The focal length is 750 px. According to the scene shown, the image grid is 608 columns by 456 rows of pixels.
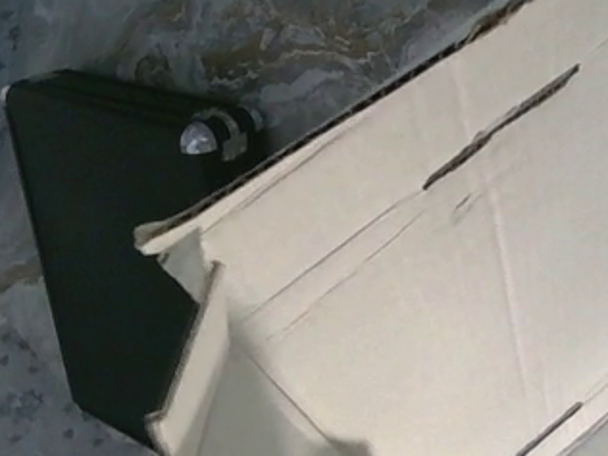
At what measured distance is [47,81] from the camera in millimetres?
550

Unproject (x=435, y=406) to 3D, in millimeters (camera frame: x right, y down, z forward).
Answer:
(40, 53, 223)

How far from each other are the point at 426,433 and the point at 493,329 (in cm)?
4.0

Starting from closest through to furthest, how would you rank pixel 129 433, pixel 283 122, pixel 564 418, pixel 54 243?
1. pixel 564 418
2. pixel 283 122
3. pixel 54 243
4. pixel 129 433

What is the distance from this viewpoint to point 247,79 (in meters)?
0.490

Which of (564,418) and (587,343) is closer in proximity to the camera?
(587,343)

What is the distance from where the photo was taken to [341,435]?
19.8 cm

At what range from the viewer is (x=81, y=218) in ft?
1.810

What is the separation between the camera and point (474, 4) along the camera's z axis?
1.220ft

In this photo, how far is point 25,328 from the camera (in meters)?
0.847

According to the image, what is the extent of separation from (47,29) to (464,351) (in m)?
0.500

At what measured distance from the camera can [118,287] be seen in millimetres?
558

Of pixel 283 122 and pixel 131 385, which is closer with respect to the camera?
pixel 283 122

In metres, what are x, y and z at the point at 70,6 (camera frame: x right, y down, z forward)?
(-0.174, -0.166, 0.574)

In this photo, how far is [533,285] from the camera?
0.710 feet

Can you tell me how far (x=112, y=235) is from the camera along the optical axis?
53.5 centimetres

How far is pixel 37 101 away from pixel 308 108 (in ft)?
0.646

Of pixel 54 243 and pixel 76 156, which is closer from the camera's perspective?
pixel 76 156

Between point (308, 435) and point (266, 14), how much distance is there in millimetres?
332

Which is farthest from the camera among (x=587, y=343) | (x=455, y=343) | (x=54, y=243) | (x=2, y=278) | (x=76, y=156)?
(x=2, y=278)

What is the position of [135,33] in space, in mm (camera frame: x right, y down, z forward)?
(-119, -138, 541)

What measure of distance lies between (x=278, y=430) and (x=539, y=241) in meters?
0.090

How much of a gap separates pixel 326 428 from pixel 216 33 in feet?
1.162
